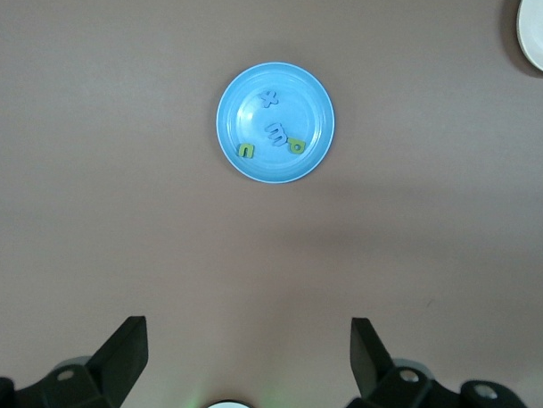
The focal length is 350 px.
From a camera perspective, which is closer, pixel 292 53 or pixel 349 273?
pixel 292 53

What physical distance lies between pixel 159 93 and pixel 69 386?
1.833 feet

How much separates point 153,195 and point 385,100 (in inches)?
17.53

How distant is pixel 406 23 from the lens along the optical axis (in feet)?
1.92

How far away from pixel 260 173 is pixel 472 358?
1.960ft

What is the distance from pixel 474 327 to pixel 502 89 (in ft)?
1.54

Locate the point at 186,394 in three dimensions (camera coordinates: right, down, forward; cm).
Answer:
(-17.6, 39.4, 70.9)

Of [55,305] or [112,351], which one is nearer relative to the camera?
[112,351]

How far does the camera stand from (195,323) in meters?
0.68

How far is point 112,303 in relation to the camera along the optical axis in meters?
0.66

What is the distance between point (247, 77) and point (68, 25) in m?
0.30

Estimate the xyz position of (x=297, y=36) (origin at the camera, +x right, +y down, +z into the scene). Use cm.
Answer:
(4.3, -28.2, 58.0)

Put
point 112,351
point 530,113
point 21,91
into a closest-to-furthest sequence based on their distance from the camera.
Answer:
1. point 112,351
2. point 21,91
3. point 530,113

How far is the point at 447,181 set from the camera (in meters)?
0.65

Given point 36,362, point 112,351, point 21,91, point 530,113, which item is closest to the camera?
point 112,351

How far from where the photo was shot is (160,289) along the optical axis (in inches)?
25.88

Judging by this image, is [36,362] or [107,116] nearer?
[107,116]

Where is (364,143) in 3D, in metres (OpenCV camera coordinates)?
(0.167, -0.109, 0.623)

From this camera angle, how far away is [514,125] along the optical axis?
63.2 cm

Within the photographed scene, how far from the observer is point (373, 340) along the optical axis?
12.7 centimetres

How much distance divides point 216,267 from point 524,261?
0.61 m

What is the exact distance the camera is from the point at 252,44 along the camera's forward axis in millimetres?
578

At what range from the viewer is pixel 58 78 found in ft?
1.87
